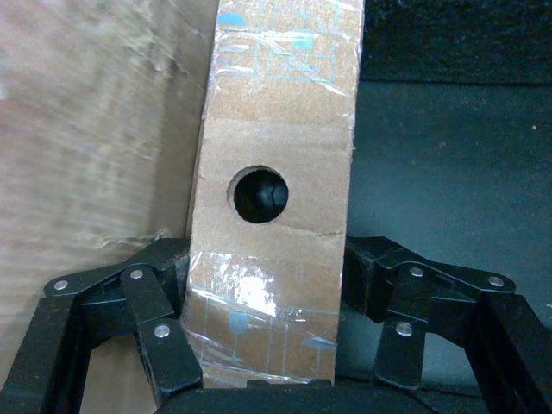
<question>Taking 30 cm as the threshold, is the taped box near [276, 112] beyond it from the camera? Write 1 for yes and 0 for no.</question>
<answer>0</answer>
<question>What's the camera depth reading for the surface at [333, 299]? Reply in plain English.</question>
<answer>Relative to the camera, the surface at [333, 299] sits at a depth of 12.4 cm.</answer>
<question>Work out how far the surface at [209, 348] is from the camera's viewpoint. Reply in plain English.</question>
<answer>Looking through the camera, the surface at [209, 348] is about 12.4 cm away.</answer>
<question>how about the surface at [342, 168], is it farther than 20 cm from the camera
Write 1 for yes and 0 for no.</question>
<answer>0</answer>
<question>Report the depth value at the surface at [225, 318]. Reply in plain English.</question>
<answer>From the viewpoint of this photo, the surface at [225, 318] is 12.5 cm away.</answer>
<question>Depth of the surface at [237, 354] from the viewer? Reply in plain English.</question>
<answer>From where the picture was taken, the surface at [237, 354] is about 12.3 cm away.</answer>
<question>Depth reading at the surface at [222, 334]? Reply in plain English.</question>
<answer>Relative to the camera, the surface at [222, 334] sits at a depth of 12.4 cm.</answer>
